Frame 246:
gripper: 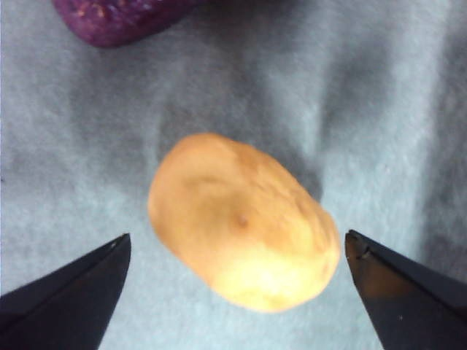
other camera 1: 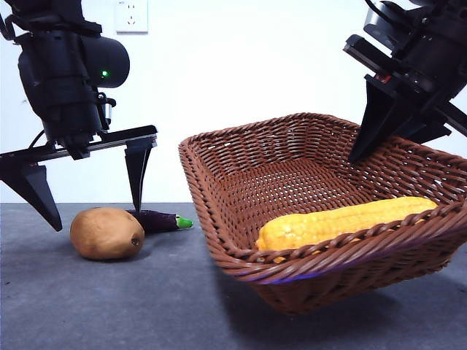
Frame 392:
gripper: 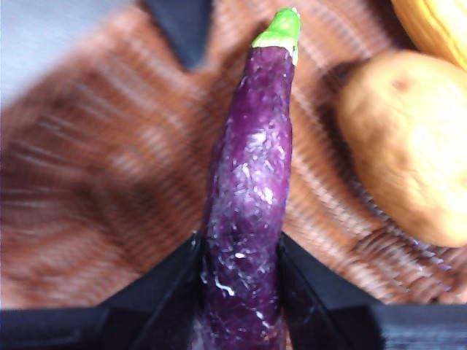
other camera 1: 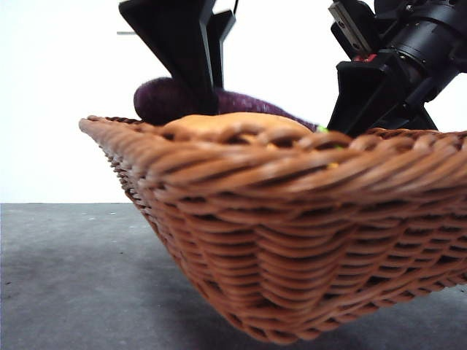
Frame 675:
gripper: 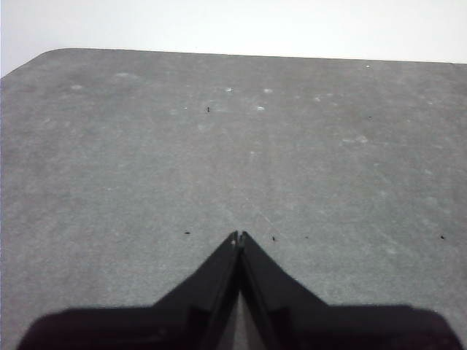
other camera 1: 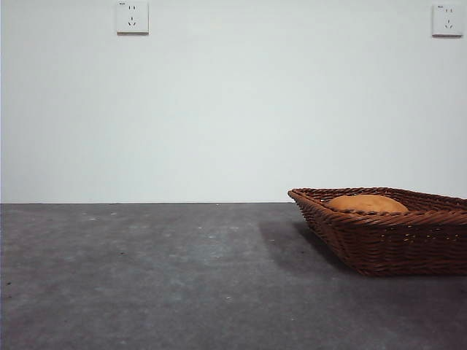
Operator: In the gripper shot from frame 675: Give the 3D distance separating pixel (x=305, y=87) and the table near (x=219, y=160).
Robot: 27.3 cm
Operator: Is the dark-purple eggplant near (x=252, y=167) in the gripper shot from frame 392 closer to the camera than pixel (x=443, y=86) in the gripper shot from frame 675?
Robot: yes
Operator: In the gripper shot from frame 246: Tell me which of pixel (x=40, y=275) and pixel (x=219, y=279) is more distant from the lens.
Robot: pixel (x=40, y=275)
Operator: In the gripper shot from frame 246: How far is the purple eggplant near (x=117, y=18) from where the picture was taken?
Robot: 11.9 cm
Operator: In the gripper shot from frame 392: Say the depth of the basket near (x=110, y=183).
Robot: 17.6 cm
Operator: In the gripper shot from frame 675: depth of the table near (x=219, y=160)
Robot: 36.9 cm
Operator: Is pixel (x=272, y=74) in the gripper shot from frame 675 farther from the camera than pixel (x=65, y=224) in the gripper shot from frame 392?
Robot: yes
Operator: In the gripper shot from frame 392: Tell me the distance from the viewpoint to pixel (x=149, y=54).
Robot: 17.0 cm
